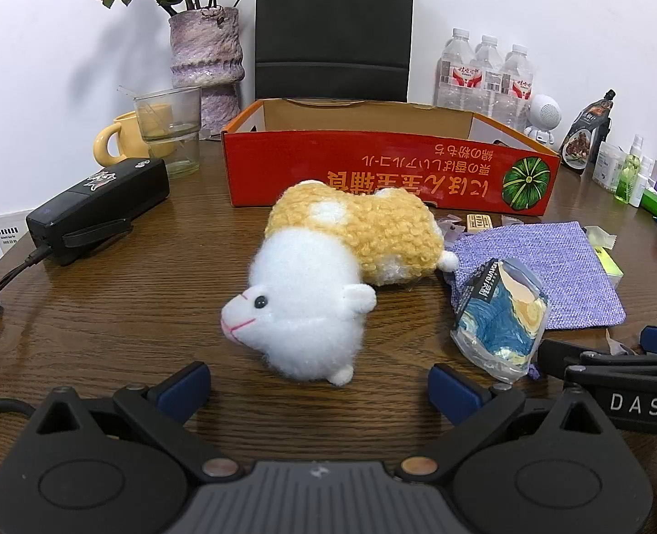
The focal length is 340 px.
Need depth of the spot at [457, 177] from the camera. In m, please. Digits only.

0.293

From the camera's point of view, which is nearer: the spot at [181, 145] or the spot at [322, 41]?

spot at [181, 145]

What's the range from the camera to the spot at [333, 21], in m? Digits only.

0.449

